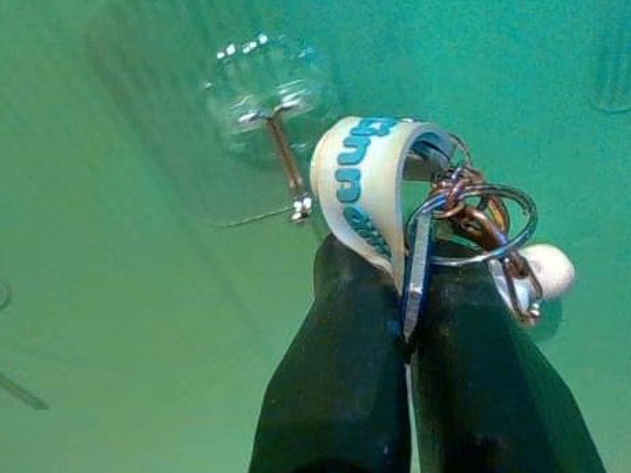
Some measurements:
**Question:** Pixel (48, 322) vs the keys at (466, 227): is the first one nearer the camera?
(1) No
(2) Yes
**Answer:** 1

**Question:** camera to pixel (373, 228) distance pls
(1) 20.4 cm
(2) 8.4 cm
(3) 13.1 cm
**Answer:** 2

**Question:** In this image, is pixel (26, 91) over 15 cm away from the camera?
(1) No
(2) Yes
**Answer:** 1

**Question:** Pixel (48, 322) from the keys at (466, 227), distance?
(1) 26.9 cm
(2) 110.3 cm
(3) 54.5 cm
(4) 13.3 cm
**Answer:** 4

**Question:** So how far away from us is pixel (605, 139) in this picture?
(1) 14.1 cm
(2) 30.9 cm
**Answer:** 1

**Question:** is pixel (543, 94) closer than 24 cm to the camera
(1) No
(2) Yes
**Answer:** 2

